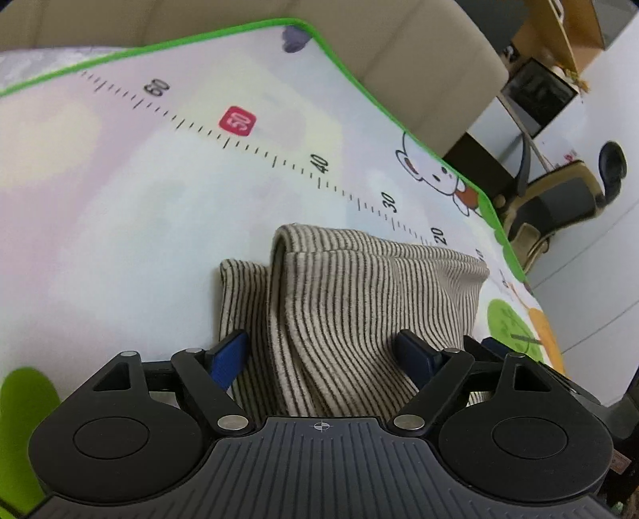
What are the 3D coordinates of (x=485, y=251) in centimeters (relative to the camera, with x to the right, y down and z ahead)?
(29.9, -2.7, 48.1)

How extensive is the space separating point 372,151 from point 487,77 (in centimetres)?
40.3

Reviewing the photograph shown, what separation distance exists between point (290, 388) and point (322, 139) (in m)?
0.312

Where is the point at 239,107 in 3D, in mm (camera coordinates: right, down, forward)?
(-89, -178, 294)

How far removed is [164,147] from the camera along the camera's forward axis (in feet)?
0.674

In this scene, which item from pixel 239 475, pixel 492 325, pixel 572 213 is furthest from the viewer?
pixel 572 213

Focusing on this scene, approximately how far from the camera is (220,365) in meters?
0.106

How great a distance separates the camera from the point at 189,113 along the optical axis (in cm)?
24.4

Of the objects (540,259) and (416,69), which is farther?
(540,259)

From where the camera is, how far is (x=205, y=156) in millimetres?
227

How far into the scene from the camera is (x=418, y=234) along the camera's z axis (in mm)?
353

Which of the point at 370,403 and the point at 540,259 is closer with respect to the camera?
the point at 370,403

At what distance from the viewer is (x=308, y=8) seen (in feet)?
1.043

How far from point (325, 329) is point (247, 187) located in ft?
0.480

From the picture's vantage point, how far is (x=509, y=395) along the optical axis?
6.4 centimetres

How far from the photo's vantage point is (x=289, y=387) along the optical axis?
0.126m

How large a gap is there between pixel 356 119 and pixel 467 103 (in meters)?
0.333

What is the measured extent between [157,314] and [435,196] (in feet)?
1.536

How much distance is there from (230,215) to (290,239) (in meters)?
0.089

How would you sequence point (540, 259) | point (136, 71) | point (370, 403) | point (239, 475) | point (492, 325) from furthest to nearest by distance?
point (540, 259), point (492, 325), point (136, 71), point (370, 403), point (239, 475)

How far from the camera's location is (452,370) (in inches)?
3.28

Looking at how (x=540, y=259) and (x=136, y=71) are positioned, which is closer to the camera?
(x=136, y=71)

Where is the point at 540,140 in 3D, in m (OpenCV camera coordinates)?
(1.052, -0.600, 1.044)
